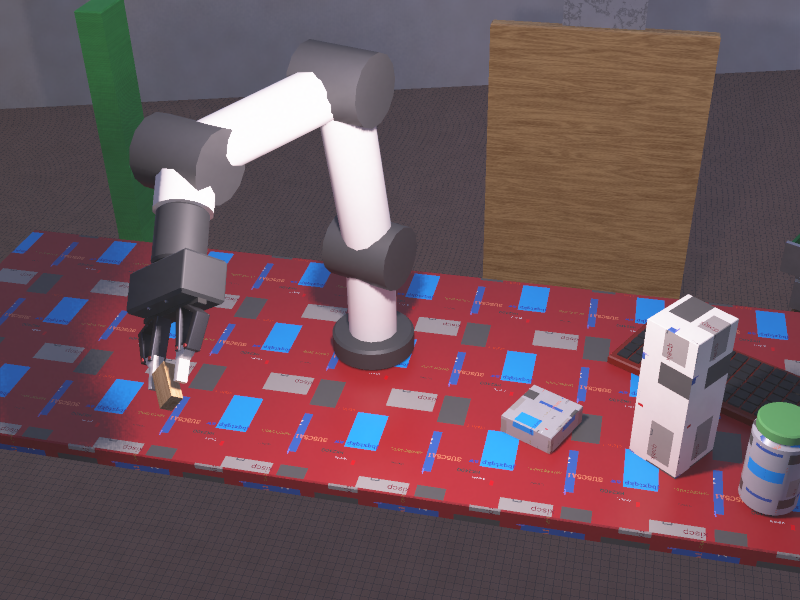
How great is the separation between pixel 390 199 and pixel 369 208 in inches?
99.57

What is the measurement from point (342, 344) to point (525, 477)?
345mm

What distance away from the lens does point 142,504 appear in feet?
8.41

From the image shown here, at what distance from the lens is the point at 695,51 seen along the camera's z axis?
100.56 inches

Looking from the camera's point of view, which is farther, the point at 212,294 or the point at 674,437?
the point at 674,437

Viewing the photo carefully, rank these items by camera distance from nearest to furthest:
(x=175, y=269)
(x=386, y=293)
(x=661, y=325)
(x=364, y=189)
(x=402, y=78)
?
(x=175, y=269) < (x=661, y=325) < (x=364, y=189) < (x=386, y=293) < (x=402, y=78)

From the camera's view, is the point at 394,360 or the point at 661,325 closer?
the point at 661,325

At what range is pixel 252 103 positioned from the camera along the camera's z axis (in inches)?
47.37

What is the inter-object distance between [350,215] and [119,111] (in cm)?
179.9

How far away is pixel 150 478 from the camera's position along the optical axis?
2640 mm

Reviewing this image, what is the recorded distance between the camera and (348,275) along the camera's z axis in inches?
56.33

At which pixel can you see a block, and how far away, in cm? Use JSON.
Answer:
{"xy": [167, 386], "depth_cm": 110.2}

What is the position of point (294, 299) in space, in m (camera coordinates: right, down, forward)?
(-0.169, -0.001, 1.644)

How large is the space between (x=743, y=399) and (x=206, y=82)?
3.71m

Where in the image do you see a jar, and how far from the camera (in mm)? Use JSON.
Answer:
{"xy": [773, 460], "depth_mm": 1184}

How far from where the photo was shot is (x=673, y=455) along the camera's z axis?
127.4cm

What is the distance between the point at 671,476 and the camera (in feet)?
4.24

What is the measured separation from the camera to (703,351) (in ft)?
3.90

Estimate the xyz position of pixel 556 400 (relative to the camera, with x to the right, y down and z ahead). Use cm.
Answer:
(21.0, 13.5, 137.8)
